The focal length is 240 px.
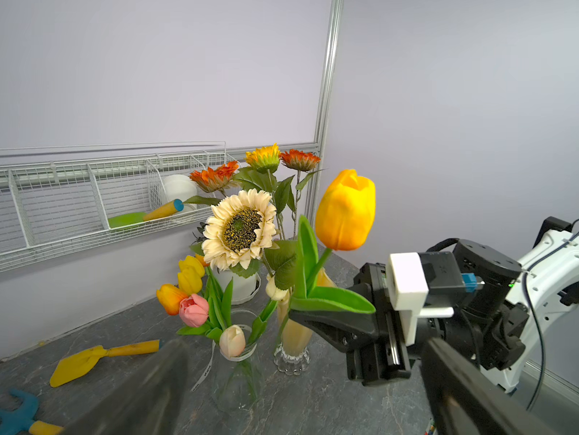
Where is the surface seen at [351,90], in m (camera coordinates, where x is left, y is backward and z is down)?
(-0.234, -0.896, -0.443)

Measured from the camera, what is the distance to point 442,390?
0.079m

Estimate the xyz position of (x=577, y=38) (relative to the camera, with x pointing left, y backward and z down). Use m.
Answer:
(-0.609, -0.481, -0.354)

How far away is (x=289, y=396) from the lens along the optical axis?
54.2 centimetres

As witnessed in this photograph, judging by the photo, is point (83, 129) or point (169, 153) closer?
point (83, 129)

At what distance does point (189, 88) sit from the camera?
2.094 ft

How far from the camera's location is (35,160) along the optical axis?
1.649ft

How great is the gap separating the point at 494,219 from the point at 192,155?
0.859 m

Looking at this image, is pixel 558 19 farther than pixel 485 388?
Yes

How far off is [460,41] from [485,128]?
22.8cm

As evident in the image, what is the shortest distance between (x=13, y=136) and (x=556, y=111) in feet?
3.690

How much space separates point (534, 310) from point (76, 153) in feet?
2.893

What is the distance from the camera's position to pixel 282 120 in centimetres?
88.4

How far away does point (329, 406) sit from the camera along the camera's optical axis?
527 millimetres

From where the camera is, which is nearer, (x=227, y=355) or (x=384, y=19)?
(x=227, y=355)

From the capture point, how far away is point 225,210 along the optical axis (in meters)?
0.307

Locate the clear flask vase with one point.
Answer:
(238,361)

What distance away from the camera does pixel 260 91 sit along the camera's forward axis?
30.75 inches
